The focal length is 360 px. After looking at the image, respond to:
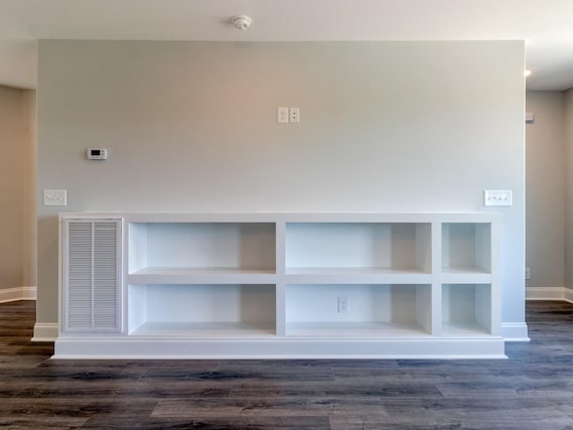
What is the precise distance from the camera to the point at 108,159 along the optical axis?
2.82 metres

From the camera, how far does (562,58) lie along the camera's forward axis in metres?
3.23

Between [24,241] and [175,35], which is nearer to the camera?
[175,35]

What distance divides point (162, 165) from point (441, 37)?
237cm

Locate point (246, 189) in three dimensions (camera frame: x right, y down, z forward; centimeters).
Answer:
(-32, -20, 283)

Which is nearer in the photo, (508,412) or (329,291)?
(508,412)

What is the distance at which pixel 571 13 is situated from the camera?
95.9 inches

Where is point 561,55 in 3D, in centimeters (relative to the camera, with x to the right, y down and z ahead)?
(240, -139, 316)

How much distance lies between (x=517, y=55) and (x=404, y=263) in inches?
73.3

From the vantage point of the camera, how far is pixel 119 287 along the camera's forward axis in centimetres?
255

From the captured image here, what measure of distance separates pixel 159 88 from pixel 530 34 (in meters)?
2.87

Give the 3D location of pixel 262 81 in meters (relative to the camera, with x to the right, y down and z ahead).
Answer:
(-0.19, -1.05, 2.83)

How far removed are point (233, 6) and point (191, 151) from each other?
106 cm

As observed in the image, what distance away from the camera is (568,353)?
8.75 ft

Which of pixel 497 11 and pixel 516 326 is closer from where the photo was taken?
pixel 497 11

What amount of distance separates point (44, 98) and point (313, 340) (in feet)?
9.14

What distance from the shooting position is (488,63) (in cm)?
285

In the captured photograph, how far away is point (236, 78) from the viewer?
2.82 meters

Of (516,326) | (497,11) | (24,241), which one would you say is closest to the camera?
(497,11)

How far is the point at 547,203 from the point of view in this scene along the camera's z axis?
4.15 m

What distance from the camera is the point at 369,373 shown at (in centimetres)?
237

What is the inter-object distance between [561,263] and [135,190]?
4.62 m

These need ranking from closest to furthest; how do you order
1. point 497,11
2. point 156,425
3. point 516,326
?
point 156,425 → point 497,11 → point 516,326
